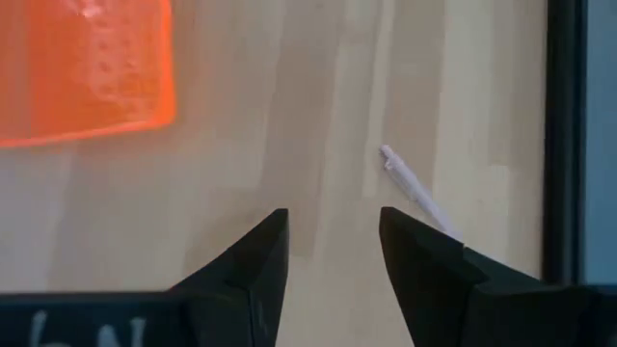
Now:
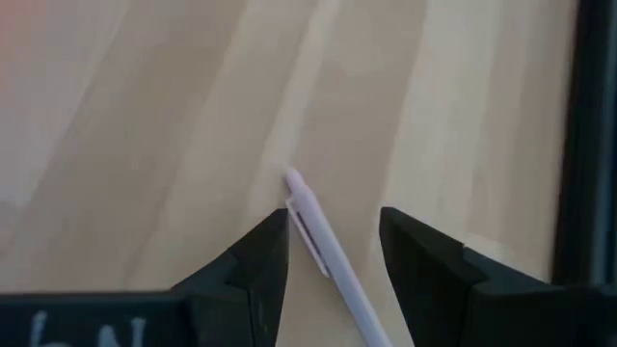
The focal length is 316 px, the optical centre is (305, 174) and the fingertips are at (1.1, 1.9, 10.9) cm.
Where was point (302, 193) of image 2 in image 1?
[392, 158]
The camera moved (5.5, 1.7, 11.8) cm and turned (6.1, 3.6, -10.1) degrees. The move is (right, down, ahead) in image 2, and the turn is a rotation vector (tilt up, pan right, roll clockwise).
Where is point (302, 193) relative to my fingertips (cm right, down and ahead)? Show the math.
Match in image 1: (392, 158)
Lens distortion: small
With the camera's turn undone = (392, 158) rotated by (-6.1, -3.6, 10.1) degrees = (370, 205)
Disparity in x = 370 - 302 = 68 px
Pixels from centre = 370 - 305 = 65 px
Depth = (focal length * move right - pixels from centre * move ahead) / disparity = (316 * 5.5 - 65 * 11.8) / 68 = (1738 - 767) / 68 = 971 / 68 = 14.3 cm
Right of the camera = (x - centre x) * depth / focal length = (302 - 305) * 14.3 / 316 = -0.1 cm
Down from the camera = (y - centre y) * depth / focal length = (193 - 174) * 14.3 / 316 = 0.9 cm
From the fingertips = (right, down, depth) - fingertips = (-0.1, 0.9, 14.3) - (1.1, 1.9, 10.9) = (-1.2, -1.0, 3.4) cm
Between the fingers? no
